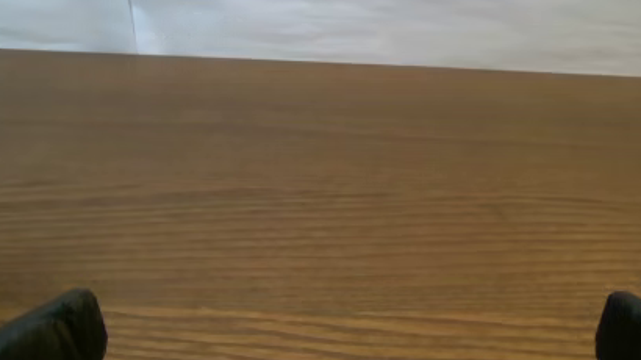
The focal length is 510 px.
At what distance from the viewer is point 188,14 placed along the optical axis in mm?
602

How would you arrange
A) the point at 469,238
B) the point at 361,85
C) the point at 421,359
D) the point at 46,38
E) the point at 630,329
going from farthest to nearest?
1. the point at 46,38
2. the point at 361,85
3. the point at 469,238
4. the point at 421,359
5. the point at 630,329

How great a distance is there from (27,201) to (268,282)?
20.5cm

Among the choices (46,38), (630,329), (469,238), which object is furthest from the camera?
(46,38)

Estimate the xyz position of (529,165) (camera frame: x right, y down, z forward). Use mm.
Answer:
(192, -14, 458)

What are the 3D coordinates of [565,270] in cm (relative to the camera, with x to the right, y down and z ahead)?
(17.2, 6.3, 35.2)

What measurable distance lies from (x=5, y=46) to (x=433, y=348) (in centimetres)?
61.8

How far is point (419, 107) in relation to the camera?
54.3cm

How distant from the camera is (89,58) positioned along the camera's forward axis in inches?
24.32

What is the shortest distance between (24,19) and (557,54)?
25.33 inches

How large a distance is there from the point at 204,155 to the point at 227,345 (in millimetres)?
201

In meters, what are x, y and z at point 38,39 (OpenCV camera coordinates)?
(-0.339, -0.169, 0.628)

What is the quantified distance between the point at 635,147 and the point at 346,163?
291 mm

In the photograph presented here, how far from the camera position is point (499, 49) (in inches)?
24.09

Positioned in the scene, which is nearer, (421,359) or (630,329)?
(630,329)

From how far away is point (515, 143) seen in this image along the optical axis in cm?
48.8

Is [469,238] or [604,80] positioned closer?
[469,238]

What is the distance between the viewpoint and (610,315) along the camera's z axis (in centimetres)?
9.1

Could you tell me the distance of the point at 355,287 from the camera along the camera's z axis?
0.336 m

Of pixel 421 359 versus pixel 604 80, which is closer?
pixel 421 359

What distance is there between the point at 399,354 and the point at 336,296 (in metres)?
0.055

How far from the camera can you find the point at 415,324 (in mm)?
312

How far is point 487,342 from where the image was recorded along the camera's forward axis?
0.994 feet
